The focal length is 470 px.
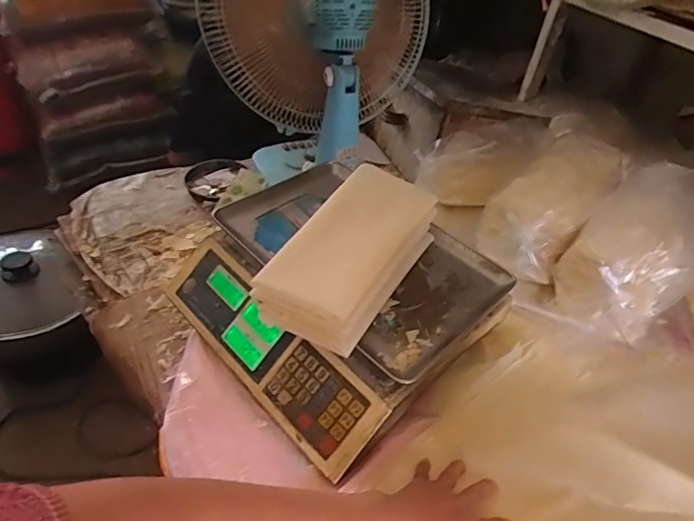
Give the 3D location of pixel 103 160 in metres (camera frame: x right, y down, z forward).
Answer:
(-0.820, -0.337, 1.592)

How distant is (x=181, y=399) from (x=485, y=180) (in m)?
0.636

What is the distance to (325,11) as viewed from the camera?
2.282 feet

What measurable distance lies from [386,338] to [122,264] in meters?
0.503

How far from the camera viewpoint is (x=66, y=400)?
3.498 ft

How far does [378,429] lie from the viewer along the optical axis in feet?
1.605

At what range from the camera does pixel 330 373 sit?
1.692ft

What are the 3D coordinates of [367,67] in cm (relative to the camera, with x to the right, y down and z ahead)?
(4.2, -39.3, 96.7)

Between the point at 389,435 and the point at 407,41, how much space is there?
29.12 inches

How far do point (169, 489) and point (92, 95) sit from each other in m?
1.528

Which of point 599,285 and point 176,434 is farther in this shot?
point 599,285

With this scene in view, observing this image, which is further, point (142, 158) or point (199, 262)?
point (142, 158)

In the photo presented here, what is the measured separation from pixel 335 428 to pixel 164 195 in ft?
2.089

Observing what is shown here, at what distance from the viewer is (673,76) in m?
1.115

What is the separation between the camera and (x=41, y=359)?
3.725 feet

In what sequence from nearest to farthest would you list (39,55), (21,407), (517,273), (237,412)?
(237,412) < (517,273) < (21,407) < (39,55)

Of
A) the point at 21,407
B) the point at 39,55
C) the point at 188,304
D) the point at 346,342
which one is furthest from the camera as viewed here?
the point at 39,55

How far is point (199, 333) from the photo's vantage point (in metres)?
0.589

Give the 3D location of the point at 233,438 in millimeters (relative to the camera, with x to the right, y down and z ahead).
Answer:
(-121, 191, 507)

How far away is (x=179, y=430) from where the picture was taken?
516mm

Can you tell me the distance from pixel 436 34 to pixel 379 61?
0.650 m

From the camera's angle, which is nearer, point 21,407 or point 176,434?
point 176,434

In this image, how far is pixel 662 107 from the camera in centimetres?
116.2
